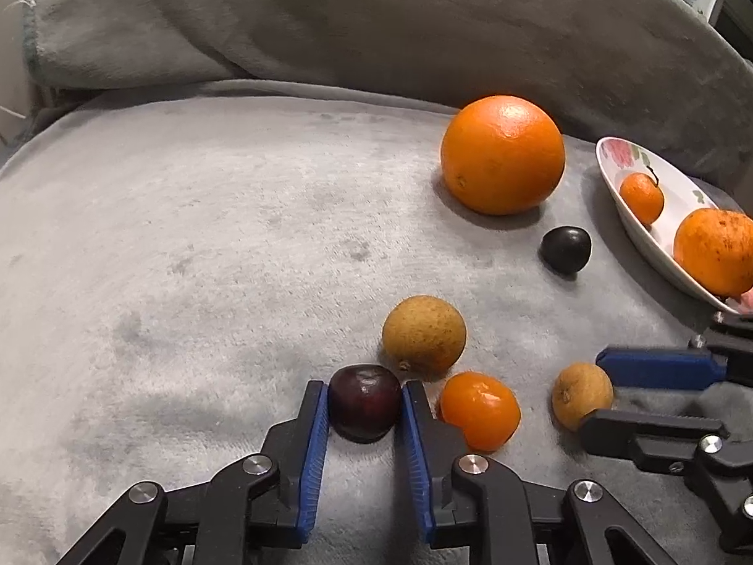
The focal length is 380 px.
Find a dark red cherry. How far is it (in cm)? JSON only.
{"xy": [364, 403], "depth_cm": 11.0}
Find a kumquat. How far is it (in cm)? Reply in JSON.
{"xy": [479, 410], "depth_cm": 11.1}
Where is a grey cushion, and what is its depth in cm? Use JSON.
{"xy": [156, 286], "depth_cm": 13.8}
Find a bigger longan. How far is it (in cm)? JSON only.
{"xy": [422, 336], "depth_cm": 12.1}
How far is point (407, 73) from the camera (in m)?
0.257
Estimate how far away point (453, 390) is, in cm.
11.8
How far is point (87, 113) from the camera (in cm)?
20.8
